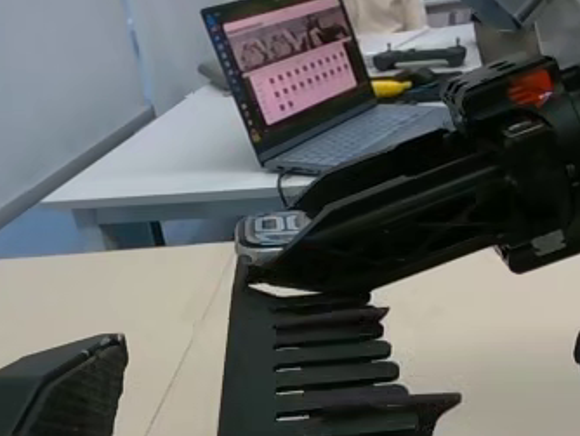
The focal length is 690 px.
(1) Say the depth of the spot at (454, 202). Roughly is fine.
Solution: 7 inches
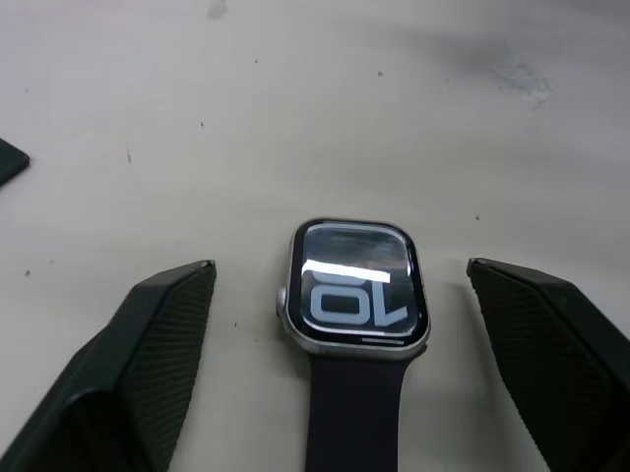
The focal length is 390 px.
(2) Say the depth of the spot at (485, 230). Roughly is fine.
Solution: 5 inches
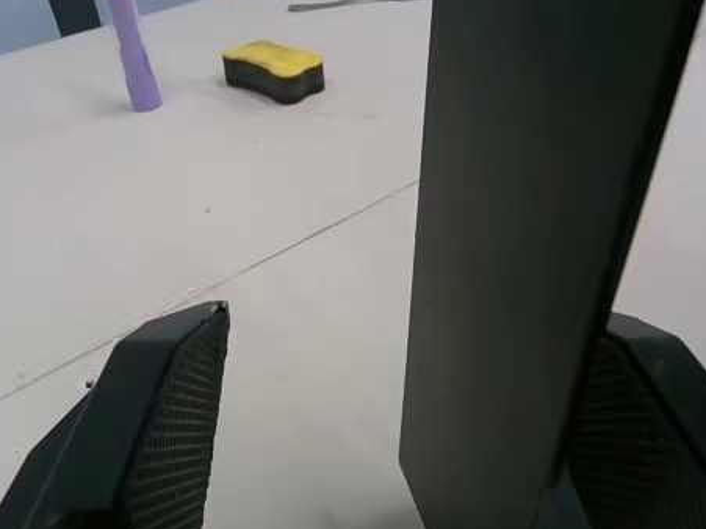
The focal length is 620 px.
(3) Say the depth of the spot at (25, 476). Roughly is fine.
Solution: 2 inches
